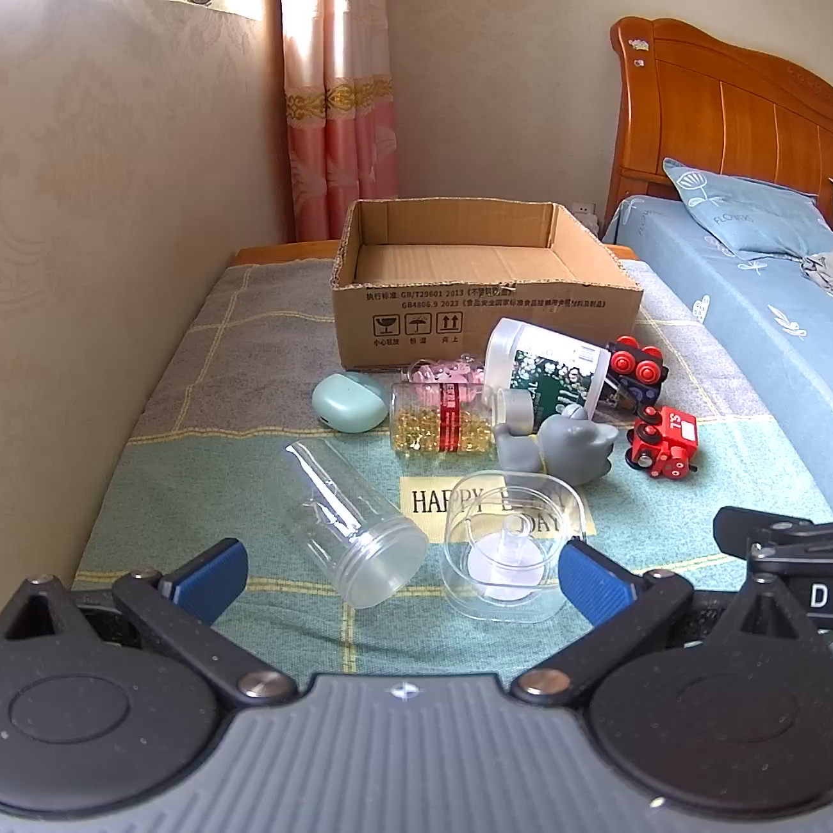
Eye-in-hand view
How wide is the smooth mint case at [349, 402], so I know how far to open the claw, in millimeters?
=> Around 56 mm, I'd say.
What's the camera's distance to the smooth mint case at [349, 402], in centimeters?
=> 33.6 cm from the camera.
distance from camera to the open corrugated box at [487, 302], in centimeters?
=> Approximately 35.1 cm.
